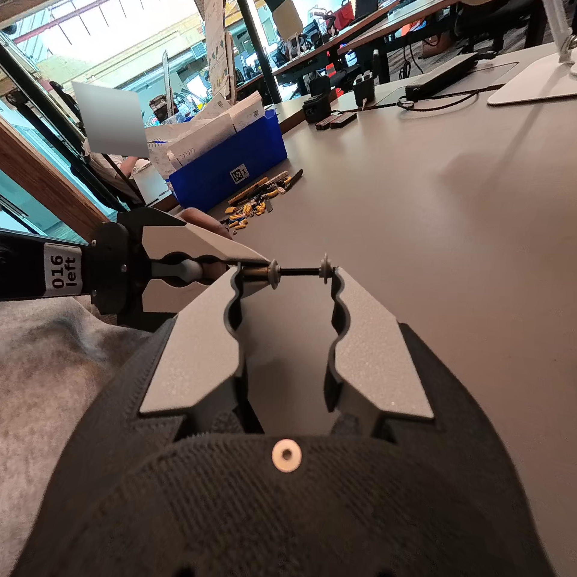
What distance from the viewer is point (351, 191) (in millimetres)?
364

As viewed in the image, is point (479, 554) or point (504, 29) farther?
point (504, 29)

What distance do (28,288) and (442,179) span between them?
0.41 meters

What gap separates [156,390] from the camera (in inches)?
2.61

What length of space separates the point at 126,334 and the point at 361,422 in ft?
0.94

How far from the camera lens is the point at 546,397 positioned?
13.1 centimetres

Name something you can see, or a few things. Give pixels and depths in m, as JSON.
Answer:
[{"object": "blue bin", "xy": [224, 175], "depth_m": 0.550}, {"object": "bench", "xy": [437, 249], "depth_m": 0.227}, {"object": "slim black axle", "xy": [299, 271], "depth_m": 0.149}]

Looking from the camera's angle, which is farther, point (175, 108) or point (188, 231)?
point (175, 108)

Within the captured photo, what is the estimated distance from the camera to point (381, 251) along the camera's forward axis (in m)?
0.26

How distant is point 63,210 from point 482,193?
203.4cm

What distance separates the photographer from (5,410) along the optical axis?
0.490 feet

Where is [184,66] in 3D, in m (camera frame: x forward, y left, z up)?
(4.846, 2.090, 4.437)

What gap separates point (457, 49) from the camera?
3.18 m

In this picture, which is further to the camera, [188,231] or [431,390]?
[188,231]

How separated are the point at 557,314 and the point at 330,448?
0.634 feet

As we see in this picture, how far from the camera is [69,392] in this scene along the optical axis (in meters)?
0.18

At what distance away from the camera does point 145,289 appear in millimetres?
179

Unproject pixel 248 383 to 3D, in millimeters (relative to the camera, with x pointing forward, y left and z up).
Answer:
(197, 33, -77)
